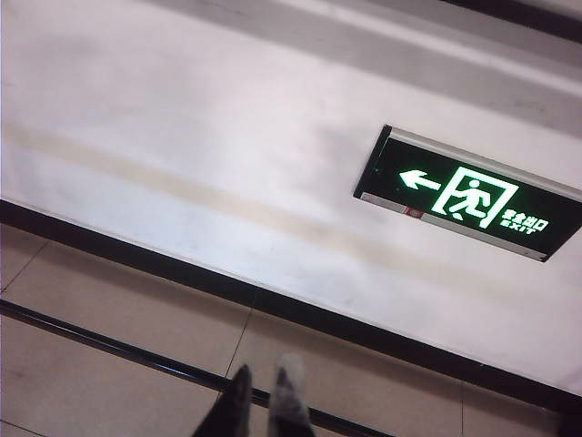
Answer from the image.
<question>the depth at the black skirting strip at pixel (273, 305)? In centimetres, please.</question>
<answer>113.5</answer>
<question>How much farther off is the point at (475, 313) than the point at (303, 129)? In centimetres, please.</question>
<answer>23.0</answer>
